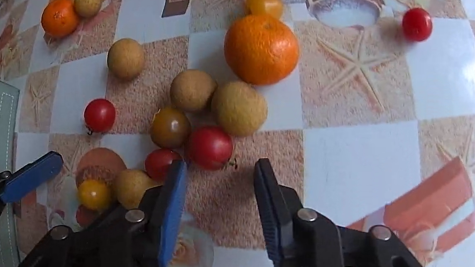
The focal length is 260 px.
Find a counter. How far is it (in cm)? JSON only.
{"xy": [370, 152], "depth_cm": 11.3}
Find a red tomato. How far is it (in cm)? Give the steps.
Location: (209, 147)
Edge pixels: (189, 137), (231, 158)
Span in the image = sqrt((231 - 189)**2 + (158 - 137)**2) = 47 px
Physical span ~ 2.3 cm
Distance from the camera = focal length * physical span / span in the image = 260 * 2.3 / 47 = 12.7 cm
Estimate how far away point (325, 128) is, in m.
0.12
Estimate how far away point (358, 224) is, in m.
0.10
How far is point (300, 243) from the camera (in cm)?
6.3
